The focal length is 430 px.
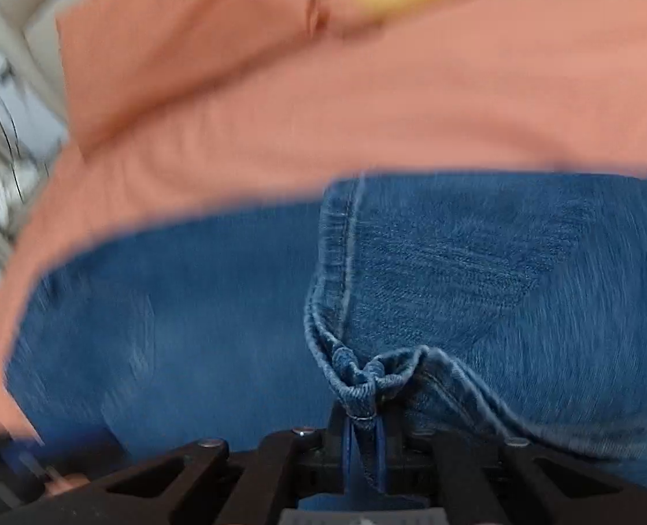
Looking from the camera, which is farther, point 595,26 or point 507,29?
point 507,29

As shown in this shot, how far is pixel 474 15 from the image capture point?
415 millimetres

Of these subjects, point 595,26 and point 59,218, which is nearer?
point 595,26

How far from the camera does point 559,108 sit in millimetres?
283

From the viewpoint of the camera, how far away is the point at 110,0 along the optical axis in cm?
61.4

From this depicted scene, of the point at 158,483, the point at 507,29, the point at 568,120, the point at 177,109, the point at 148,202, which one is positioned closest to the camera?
the point at 158,483

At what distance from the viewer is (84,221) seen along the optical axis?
0.64m

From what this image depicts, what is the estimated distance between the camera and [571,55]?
1.015ft

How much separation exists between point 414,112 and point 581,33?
0.19m

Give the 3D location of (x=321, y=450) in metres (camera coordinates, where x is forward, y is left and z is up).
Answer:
(0.095, 0.001, -0.044)

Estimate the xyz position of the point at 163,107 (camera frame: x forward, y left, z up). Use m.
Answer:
(0.665, 0.275, 0.268)

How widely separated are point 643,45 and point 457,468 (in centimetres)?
41.0

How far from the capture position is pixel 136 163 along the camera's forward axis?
640 millimetres

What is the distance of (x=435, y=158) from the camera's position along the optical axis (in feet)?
1.04

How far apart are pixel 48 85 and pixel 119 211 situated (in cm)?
79.4

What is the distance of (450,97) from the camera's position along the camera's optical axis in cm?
34.8

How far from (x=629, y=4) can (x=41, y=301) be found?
0.74 m
